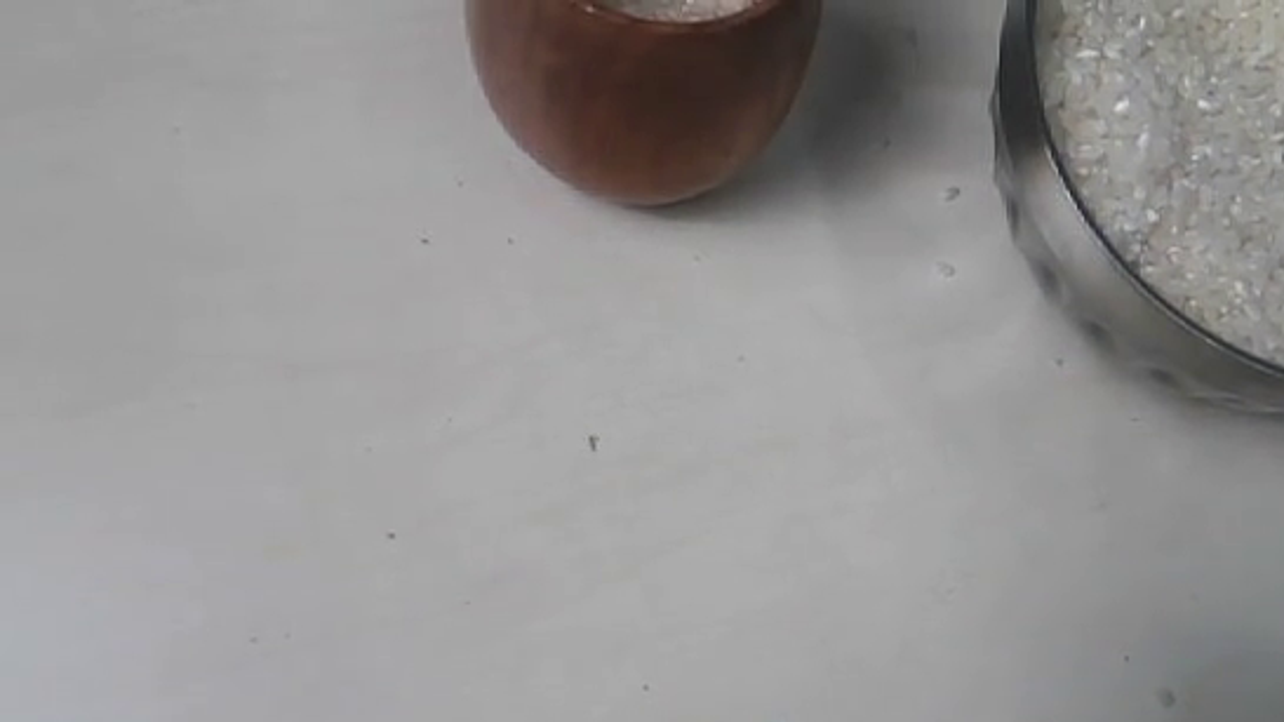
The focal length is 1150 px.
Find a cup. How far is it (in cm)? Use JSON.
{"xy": [640, 90], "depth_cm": 22.4}
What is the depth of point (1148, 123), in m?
0.252
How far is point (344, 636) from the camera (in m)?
0.254
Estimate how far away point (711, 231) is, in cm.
29.1
